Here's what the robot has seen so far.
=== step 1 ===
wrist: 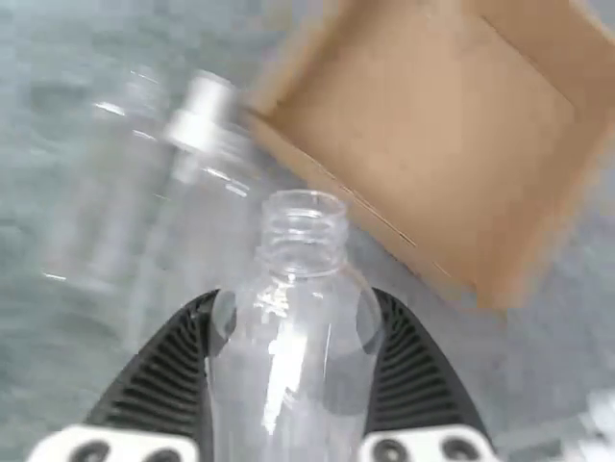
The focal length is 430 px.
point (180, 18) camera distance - 25.2 centimeters
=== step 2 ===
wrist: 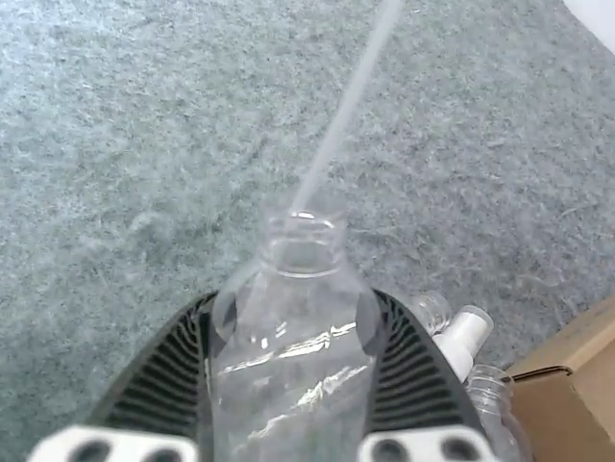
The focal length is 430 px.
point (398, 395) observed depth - 9.4 centimeters
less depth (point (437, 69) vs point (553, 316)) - point (553, 316)
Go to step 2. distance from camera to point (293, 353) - 12.1 centimeters
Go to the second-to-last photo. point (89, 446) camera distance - 7.3 centimeters
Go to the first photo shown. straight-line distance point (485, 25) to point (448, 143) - 8.6 centimeters
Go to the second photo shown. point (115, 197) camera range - 21.0 centimeters
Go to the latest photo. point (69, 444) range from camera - 7.0 centimeters
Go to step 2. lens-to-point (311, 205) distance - 23.0 centimeters
